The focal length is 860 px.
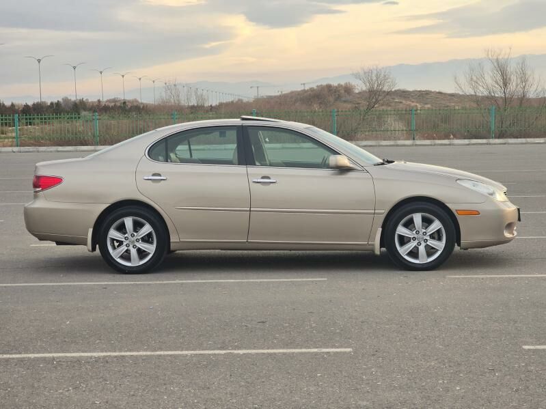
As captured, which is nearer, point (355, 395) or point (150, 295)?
point (355, 395)

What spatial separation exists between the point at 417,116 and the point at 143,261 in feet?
107

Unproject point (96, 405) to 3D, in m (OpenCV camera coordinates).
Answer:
(-0.96, 1.09, 4.69)

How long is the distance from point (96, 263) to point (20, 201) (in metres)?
6.99

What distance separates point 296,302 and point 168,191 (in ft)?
6.91

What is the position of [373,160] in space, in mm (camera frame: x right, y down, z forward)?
(1043, -454, 8961)

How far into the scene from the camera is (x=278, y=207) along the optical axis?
8.53 m

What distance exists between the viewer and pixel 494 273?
28.0 ft

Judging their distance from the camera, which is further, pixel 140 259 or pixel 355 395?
pixel 140 259

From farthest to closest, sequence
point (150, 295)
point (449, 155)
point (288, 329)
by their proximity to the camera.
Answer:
point (449, 155) > point (150, 295) > point (288, 329)

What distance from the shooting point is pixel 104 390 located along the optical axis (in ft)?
16.3

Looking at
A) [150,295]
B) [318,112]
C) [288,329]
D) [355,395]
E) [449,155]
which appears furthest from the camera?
[318,112]

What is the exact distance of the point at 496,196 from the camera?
872 centimetres

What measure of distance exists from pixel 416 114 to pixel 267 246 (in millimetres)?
32413

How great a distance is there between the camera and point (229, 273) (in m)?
8.73

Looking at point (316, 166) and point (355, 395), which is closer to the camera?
point (355, 395)

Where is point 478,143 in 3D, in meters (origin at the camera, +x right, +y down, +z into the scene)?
(9.15, -2.73, 38.38)

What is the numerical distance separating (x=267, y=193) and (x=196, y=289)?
1.25 metres

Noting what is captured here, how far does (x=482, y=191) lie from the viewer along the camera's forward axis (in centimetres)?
866

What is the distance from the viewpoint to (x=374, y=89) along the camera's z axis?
50.3 m

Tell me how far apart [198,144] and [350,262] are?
2.06 m

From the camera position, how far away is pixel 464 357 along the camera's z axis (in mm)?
5508

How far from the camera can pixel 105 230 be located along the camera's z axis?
863 centimetres
